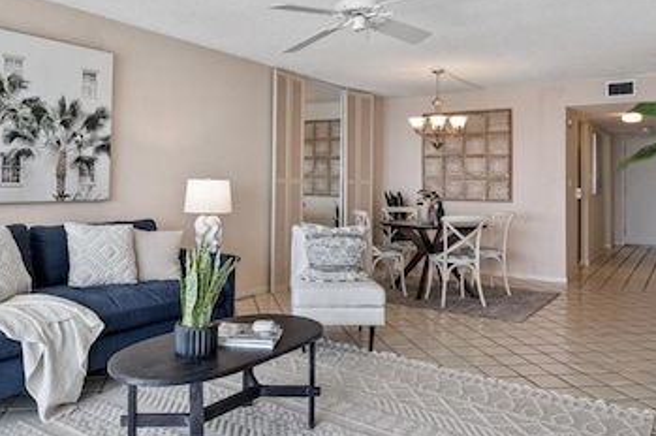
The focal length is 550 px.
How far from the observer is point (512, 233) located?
7.33 metres

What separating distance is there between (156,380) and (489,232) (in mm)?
6169

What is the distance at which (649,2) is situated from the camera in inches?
154

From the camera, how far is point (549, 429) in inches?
112

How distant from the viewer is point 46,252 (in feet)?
11.5

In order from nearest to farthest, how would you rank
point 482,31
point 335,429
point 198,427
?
1. point 198,427
2. point 335,429
3. point 482,31

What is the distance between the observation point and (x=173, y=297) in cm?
357

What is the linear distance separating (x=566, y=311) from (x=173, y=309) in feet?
12.5

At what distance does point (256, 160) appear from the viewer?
5.74 meters

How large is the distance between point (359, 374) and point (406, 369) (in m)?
0.33

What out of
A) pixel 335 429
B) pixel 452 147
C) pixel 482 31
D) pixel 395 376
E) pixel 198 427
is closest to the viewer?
pixel 198 427

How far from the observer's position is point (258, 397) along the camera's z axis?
279 cm

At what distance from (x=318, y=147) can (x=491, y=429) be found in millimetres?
5514

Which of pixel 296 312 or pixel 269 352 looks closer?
pixel 269 352

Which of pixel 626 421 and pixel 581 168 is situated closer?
pixel 626 421

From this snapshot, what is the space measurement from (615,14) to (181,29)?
3.38 metres

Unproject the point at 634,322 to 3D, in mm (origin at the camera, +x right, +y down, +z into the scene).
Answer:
(2675, 900, 5136)

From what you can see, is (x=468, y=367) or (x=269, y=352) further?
(x=468, y=367)

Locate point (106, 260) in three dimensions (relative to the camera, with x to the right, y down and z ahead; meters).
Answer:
(-1.49, 0.28, 3.58)

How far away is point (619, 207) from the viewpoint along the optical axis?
11115mm

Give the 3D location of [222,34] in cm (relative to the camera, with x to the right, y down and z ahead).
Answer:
(-92, -160, 459)

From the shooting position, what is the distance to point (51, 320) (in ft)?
9.19

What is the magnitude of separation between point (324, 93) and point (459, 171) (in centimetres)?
217
